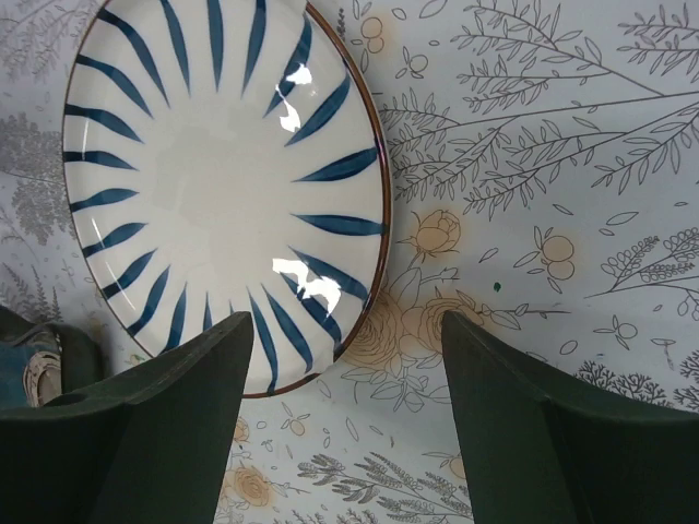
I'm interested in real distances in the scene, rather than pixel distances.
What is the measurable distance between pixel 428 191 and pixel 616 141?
0.065 metres

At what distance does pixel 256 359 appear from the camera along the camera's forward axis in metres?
0.222

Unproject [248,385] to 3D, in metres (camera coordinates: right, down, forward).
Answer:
(-0.052, 0.061, 0.221)

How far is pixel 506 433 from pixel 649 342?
0.093m

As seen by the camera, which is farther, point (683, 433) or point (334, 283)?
point (334, 283)

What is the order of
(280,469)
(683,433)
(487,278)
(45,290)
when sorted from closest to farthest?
(683,433) → (487,278) → (280,469) → (45,290)

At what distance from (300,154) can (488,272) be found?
0.300 feet

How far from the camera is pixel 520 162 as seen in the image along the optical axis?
152 millimetres

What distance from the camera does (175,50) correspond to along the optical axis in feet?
0.659

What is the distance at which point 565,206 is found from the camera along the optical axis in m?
0.149

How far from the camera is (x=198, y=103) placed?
0.665ft

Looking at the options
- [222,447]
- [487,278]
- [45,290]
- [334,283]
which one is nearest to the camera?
[222,447]

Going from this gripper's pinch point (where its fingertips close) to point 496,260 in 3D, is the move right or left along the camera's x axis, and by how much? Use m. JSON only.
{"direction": "right", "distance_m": 0.057}

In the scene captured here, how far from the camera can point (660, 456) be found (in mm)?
48

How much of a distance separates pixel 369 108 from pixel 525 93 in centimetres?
5.4

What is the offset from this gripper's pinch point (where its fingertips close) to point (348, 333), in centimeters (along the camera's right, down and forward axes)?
(0.1, 0.9, 3.0)

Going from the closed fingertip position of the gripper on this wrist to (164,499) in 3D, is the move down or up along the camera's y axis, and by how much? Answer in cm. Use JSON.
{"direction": "down", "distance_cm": 2.5}

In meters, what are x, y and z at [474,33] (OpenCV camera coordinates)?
(0.044, -0.082, 0.149)

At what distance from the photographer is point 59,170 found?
280 mm

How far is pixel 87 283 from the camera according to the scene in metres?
0.294

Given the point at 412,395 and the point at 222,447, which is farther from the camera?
the point at 412,395

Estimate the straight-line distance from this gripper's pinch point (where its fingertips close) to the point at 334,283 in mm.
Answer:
41

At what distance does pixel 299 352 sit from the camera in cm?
20.6

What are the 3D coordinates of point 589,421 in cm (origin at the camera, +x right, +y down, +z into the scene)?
(3.2, 2.1, 5.6)

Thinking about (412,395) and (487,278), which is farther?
(412,395)

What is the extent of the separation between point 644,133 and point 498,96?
0.156 feet
